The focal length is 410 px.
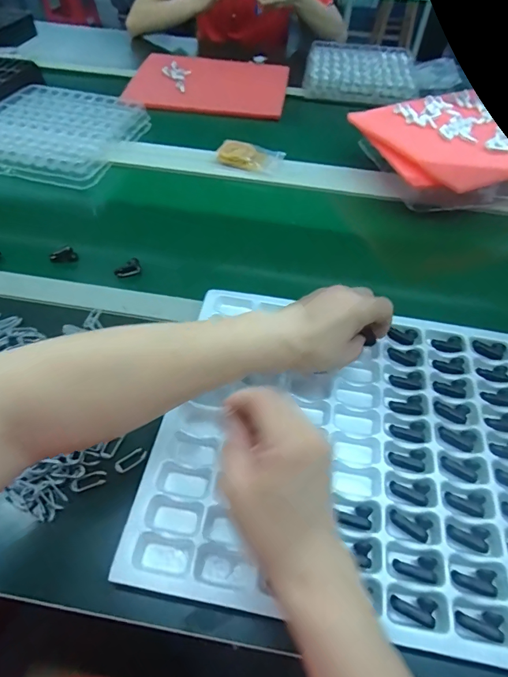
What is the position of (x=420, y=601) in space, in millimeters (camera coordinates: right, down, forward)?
(133, 210, 325)

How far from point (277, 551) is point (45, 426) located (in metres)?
0.18

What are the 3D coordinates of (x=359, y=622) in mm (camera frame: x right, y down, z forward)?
(74, 199, 286)

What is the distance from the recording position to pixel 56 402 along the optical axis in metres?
0.29

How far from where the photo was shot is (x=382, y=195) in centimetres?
69.4

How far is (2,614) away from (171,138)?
847mm

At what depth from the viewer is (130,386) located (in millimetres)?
317

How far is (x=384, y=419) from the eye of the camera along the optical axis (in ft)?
1.38

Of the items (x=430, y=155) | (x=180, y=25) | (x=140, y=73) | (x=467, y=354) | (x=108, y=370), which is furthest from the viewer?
(x=180, y=25)

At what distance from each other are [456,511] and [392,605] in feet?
0.34

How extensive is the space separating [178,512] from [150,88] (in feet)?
3.13

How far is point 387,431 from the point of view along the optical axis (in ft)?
1.37

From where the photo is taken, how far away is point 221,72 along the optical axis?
1.01 m

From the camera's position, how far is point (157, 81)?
946 millimetres

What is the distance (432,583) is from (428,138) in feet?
2.03

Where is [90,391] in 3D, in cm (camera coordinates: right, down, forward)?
(-12.0, 3.9, 30.0)

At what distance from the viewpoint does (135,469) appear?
391 mm

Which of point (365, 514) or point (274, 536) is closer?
point (274, 536)

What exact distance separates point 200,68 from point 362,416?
0.96m

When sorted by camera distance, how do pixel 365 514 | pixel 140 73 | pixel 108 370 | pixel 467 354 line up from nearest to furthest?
pixel 108 370
pixel 365 514
pixel 467 354
pixel 140 73

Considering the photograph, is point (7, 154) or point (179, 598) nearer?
point (179, 598)

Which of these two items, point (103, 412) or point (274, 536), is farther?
point (103, 412)

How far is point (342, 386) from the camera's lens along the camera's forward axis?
0.45m
